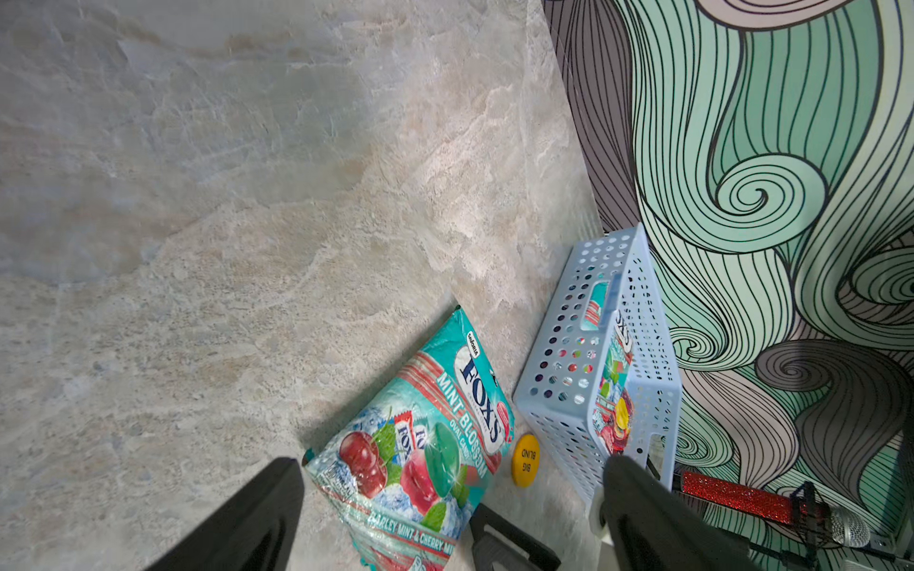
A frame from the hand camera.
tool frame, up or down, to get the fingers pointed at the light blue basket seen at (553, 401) To aim directly at the light blue basket seen at (553, 401), the end effector must shift, in its own frame, down.
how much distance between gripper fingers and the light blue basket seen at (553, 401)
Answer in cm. About 22.4 centimeters from the light blue basket seen at (553, 401).
